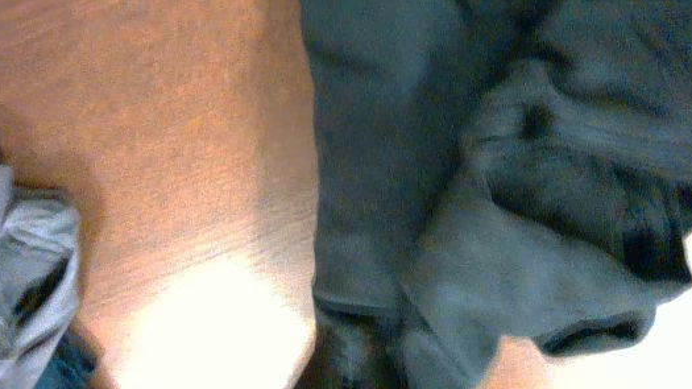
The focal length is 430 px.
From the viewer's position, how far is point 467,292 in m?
0.20

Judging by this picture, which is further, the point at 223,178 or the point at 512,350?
the point at 512,350

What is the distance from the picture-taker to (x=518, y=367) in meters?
0.29

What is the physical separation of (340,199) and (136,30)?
0.460 ft

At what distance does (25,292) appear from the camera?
0.874 feet

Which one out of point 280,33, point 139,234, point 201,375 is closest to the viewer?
point 280,33

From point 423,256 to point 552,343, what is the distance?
0.09 m

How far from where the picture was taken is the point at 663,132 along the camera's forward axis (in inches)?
7.17

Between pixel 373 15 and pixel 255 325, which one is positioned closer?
pixel 373 15

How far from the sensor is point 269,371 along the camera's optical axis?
30.5 cm

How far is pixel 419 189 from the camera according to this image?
8.32 inches

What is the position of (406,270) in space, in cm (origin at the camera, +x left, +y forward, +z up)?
(-3.0, 20.8, -3.7)

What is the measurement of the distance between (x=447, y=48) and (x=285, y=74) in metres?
0.09

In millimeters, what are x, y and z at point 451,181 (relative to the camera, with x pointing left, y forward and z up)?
(-51, 206, 6)

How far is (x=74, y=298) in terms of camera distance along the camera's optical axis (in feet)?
0.91

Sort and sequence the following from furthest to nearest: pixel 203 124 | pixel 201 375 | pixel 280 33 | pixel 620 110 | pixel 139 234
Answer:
pixel 201 375
pixel 139 234
pixel 203 124
pixel 280 33
pixel 620 110

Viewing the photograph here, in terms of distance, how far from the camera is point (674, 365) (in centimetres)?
27.6

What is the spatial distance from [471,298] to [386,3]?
14.3 centimetres

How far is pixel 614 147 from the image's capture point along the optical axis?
18.8 cm

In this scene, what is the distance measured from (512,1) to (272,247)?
0.19 m

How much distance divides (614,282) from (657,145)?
63 millimetres

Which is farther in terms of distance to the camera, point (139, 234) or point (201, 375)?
point (201, 375)

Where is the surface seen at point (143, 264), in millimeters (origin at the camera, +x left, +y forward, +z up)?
(132, 280, -46)
